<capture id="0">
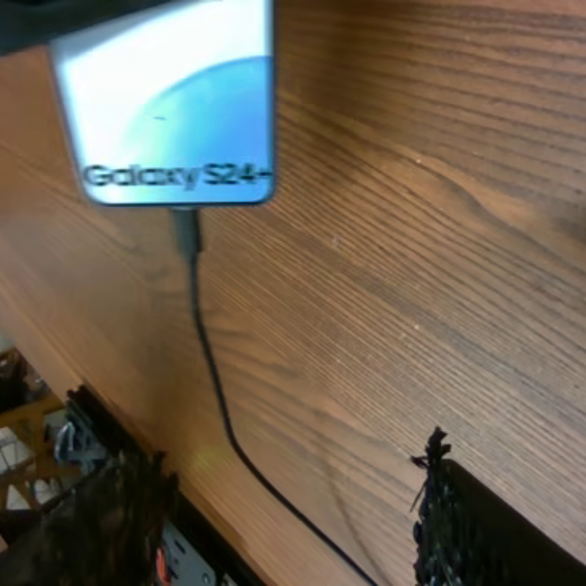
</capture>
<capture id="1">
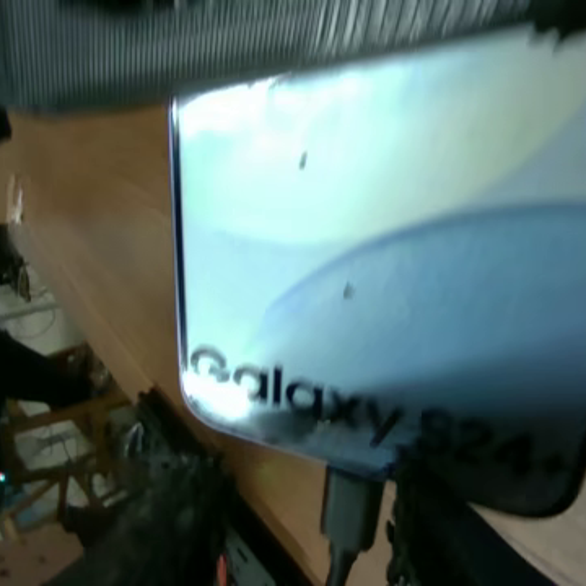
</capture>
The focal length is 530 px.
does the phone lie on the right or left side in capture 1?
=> right
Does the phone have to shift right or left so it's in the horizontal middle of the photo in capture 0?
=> right
